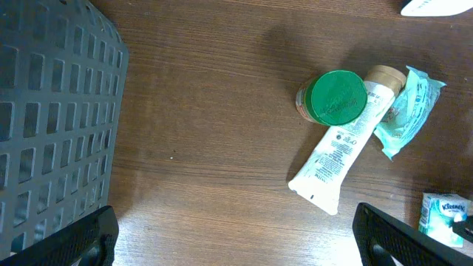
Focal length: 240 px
Q: How far do I need to slide sideways to line up with the grey basket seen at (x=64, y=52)?
A: 148 millimetres left
Q: How far is it, along the gripper's heading, from the fingertips to the green-lidded jar?
A: 197 millimetres
Q: If I wanted my jaws lined up with the green-lidded jar, how far would I slide sideways?
A: 110 millimetres right
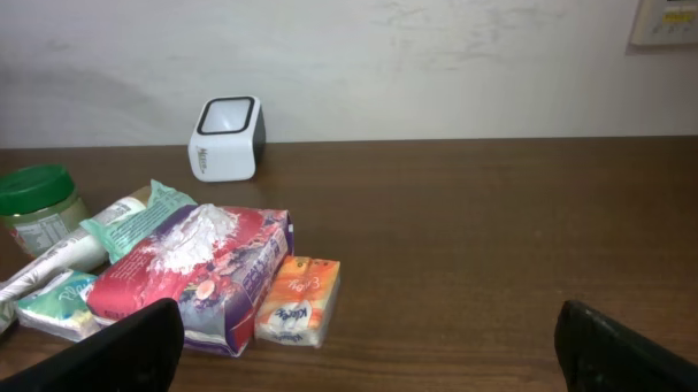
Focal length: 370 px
Q: How far do I need to slide sideways to line up with the green-lidded jar?
A: 322 millimetres left
Q: How far is it, along the gripper's heading, from the fingertips to the green-lidded jar?
A: 249 millimetres
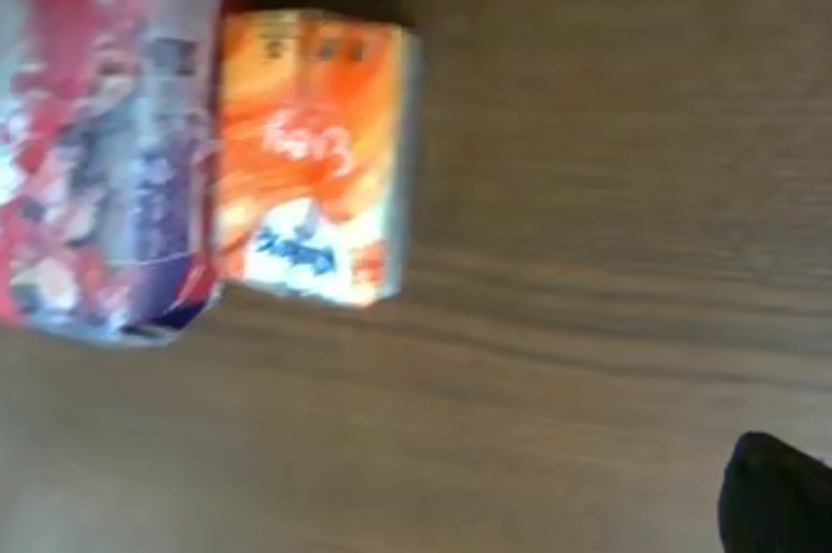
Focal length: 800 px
Q: How far is it, along the gripper's heading, from the fingertips to the orange box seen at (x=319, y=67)?
A: 137 millimetres
